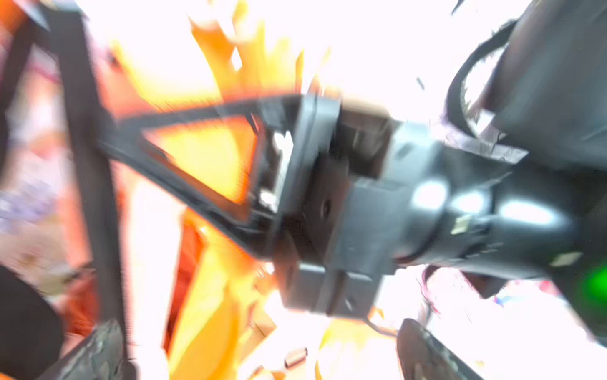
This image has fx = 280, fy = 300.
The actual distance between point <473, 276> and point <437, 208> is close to 47 mm.
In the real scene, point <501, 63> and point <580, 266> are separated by 82 mm, point to point.
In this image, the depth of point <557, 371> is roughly 601 mm.
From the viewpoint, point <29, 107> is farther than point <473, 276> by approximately 141 mm.
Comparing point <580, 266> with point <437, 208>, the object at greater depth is point <580, 266>.
